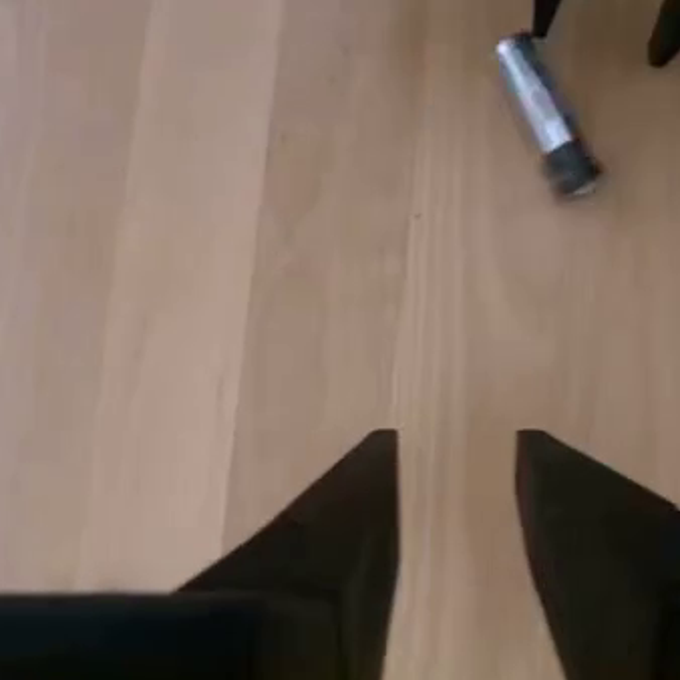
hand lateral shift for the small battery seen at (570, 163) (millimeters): right 37
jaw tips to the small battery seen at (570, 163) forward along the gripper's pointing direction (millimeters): 102
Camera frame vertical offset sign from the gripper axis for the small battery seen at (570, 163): up
